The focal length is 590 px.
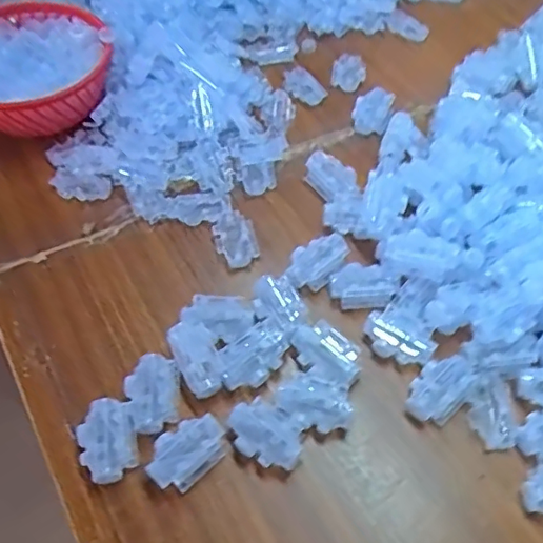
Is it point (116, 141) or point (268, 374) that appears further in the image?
point (116, 141)

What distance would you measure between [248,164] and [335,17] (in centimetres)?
30.4

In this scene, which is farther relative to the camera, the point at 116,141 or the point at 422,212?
the point at 116,141

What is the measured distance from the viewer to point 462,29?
2.797 feet

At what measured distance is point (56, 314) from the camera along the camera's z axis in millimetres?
582

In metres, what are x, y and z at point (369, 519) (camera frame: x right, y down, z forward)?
(0.082, 0.207, 0.480)

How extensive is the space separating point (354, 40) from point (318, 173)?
27.9 centimetres

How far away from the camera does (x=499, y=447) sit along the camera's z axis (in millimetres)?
508

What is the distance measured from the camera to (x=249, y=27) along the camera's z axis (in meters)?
0.850

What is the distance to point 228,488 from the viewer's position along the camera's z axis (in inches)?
19.52

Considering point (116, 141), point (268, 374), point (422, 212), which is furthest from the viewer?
point (116, 141)

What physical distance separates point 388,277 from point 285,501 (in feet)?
0.777

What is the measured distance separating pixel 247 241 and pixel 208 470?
24.5 cm

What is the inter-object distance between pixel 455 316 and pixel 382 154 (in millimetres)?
235

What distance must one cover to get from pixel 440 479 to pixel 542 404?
116 millimetres

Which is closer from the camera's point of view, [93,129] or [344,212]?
[344,212]

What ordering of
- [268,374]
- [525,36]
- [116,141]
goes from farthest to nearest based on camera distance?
[525,36] → [116,141] → [268,374]

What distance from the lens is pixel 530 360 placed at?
53.9cm

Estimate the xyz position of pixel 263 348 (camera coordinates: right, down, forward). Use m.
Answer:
(-0.007, 0.072, 0.542)

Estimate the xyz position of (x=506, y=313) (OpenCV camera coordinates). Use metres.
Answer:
(0.217, 0.039, 0.538)

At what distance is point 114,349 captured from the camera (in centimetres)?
56.8

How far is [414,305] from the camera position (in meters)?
0.567

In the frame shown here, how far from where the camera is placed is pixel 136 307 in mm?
597
